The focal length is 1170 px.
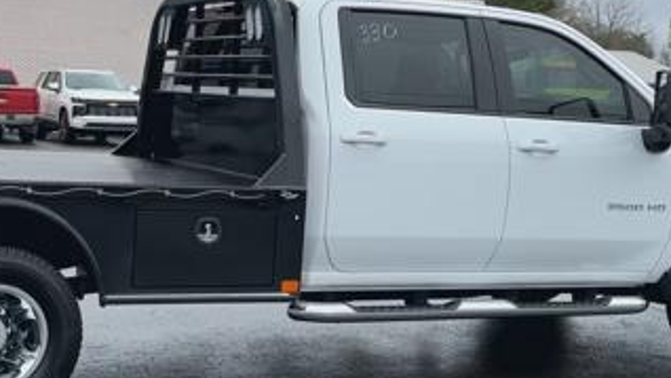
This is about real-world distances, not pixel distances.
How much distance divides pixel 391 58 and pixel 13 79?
21.4m

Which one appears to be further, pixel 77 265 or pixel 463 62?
pixel 463 62

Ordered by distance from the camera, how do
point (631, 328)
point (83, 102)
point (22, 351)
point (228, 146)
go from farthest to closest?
point (83, 102) → point (631, 328) → point (228, 146) → point (22, 351)

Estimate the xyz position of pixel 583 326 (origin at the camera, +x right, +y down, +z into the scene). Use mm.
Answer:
(1837, 1022, 8842)

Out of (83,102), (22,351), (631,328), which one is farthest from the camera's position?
(83,102)

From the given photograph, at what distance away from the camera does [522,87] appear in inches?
266

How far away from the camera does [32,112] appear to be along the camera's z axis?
24682mm

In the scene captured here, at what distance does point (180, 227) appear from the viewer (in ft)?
18.3

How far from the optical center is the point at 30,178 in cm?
539

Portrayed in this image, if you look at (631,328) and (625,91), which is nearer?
(625,91)

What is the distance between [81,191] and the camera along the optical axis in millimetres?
5332

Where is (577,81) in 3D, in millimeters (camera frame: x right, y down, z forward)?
(1399, -625, 6945)

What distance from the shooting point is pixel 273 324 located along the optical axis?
8355 mm

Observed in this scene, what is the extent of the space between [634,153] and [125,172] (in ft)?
9.75

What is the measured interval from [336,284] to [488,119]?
1262mm

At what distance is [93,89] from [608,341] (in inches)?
777

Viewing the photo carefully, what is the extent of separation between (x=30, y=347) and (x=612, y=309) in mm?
3395

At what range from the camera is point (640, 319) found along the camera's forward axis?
9.25m

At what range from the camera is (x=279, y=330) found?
8139mm

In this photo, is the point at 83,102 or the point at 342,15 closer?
the point at 342,15

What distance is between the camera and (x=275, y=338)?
786cm

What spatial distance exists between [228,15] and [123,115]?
1929cm

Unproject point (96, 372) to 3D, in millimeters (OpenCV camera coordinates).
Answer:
(-1384, 1063, 6647)
